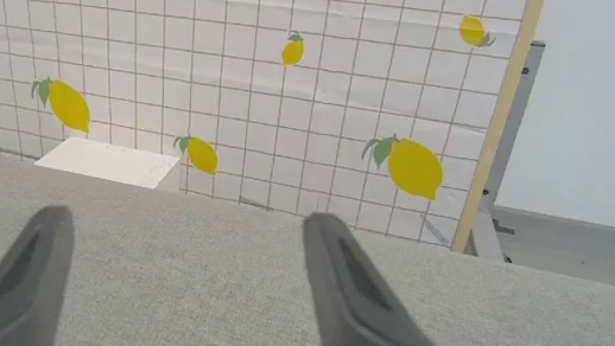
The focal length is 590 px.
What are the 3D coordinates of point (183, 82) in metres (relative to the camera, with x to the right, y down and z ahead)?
(-0.194, -0.145, 0.921)

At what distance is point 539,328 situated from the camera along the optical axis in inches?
14.48

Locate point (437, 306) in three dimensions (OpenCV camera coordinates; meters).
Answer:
(0.073, 0.078, 0.369)

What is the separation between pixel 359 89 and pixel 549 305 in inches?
20.86

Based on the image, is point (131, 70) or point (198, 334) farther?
point (131, 70)

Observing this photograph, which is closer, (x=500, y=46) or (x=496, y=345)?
(x=496, y=345)

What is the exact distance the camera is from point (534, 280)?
0.426m

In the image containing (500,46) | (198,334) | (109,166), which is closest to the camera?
(198,334)

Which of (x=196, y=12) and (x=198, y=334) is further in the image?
(x=196, y=12)

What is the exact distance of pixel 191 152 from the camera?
3.195 feet

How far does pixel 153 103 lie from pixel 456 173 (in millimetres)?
473

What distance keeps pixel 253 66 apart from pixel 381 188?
0.269 m

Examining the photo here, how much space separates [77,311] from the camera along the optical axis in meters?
0.304

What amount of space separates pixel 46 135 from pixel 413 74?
638mm

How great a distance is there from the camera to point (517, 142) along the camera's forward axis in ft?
3.443

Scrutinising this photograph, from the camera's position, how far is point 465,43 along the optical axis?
2.743ft

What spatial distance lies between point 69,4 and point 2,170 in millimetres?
536

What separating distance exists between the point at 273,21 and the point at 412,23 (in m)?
0.187

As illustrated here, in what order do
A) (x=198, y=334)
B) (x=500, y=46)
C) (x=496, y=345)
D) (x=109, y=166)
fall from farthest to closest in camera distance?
(x=109, y=166) → (x=500, y=46) → (x=496, y=345) → (x=198, y=334)

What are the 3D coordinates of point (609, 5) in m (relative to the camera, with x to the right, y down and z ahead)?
(0.417, -0.238, 0.939)

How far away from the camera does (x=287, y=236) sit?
420 millimetres

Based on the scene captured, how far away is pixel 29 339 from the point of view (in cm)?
7.6

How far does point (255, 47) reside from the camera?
879 millimetres
